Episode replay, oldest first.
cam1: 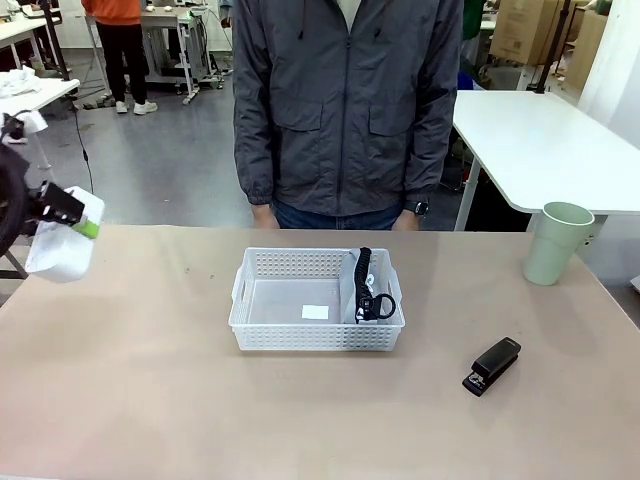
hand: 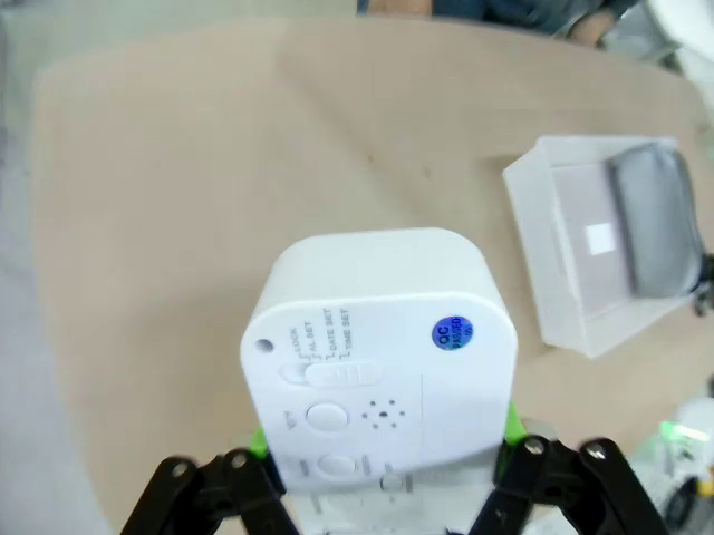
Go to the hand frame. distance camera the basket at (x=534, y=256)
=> ~38.7 cm.
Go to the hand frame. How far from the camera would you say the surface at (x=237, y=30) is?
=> ~33.7 cm.
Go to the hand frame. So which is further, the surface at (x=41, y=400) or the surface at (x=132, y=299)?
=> The surface at (x=41, y=400).
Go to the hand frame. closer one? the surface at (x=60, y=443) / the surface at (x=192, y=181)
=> The surface at (x=192, y=181).
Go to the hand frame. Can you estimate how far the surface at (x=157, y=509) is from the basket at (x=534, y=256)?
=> ~39.1 cm.
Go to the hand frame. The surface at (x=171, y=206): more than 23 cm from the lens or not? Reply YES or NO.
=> YES.
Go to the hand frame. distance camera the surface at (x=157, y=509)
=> ~8.4 cm.
